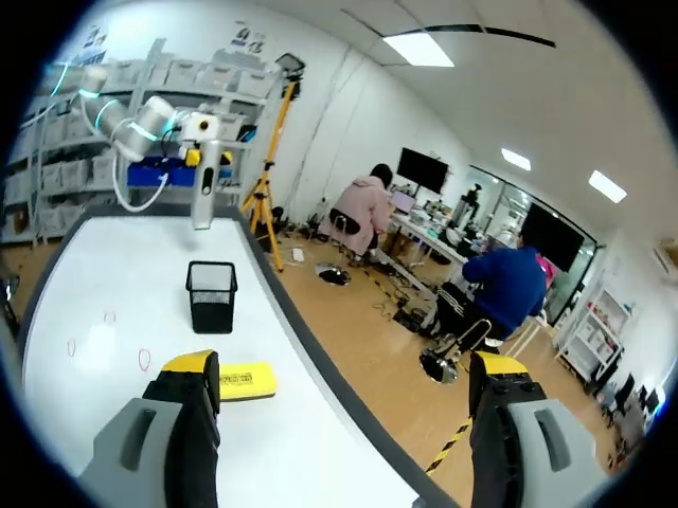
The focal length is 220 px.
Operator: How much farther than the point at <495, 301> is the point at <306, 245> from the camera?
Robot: roughly 59.8 inches
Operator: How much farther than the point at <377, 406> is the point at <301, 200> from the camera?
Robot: roughly 69.3 inches
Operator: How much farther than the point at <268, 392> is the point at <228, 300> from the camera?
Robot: roughly 1.8 inches
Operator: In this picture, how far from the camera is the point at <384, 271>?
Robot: roughly 104.4 inches
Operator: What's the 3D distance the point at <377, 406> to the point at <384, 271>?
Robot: roughly 69.1 inches
